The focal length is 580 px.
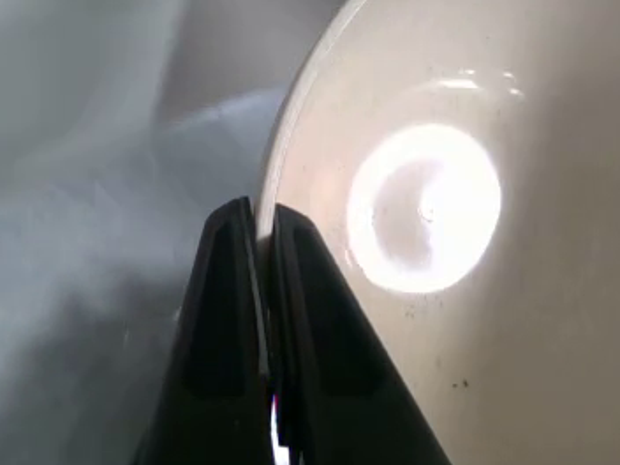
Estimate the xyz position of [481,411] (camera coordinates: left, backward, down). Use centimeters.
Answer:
(-4.8, -17.0, 5.1)

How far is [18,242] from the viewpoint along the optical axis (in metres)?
0.59

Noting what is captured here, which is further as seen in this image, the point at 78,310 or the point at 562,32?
the point at 78,310

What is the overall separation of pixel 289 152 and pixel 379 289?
0.06 m

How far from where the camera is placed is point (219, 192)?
2.243 ft

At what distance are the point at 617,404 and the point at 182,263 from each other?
55.2 cm

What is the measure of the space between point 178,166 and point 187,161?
0.01 meters

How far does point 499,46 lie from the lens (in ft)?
0.53

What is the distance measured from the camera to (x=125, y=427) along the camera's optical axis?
641 millimetres

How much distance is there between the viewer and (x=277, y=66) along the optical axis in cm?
59.9

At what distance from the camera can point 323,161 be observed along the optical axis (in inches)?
5.86

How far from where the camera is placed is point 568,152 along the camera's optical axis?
17.9cm

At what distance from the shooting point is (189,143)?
66.7 centimetres

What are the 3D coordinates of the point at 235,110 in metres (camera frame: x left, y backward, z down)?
(0.092, -0.692, -0.148)

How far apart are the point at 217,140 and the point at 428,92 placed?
1.774ft

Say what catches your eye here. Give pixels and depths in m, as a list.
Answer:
- large cream bowl (520, 228): 0.184 m

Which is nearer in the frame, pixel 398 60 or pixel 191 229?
pixel 398 60
